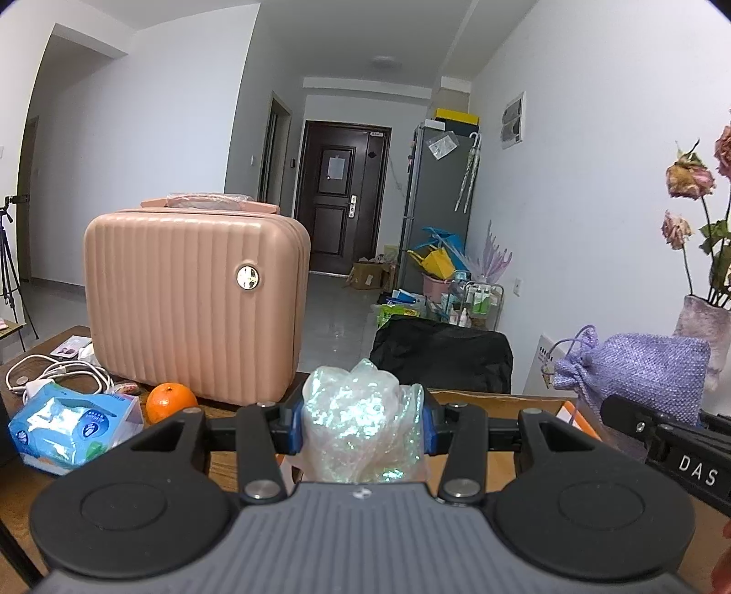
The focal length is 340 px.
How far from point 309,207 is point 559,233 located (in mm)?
3736

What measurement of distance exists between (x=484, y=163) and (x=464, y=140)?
333 mm

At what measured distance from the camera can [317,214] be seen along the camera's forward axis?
4.565 metres

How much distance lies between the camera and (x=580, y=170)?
45.05 inches

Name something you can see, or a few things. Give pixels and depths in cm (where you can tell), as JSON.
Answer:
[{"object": "blue tissue pack", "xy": [73, 430]}, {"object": "pink ribbed suitcase", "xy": [192, 302], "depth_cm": 35.5}, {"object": "crumpled iridescent plastic bag", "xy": [363, 421], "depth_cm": 11.4}, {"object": "black bag", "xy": [441, 357], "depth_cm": 118.1}]

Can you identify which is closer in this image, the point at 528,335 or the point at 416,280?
the point at 528,335

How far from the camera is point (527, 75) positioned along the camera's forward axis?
1.584 metres

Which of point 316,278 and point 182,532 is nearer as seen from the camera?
point 182,532

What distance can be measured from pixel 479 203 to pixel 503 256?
2.588 ft

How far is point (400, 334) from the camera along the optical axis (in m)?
1.204

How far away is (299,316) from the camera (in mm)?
445

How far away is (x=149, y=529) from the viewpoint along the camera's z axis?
40mm

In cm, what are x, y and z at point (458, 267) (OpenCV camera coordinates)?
(69.2, -28.2, 241.7)

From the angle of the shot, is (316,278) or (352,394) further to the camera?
(316,278)

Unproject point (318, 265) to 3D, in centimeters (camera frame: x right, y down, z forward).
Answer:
(-63.4, -56.6, 477.6)

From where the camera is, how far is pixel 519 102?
5.658 ft

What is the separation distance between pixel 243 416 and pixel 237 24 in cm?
315.0

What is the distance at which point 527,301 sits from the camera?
160.2 cm
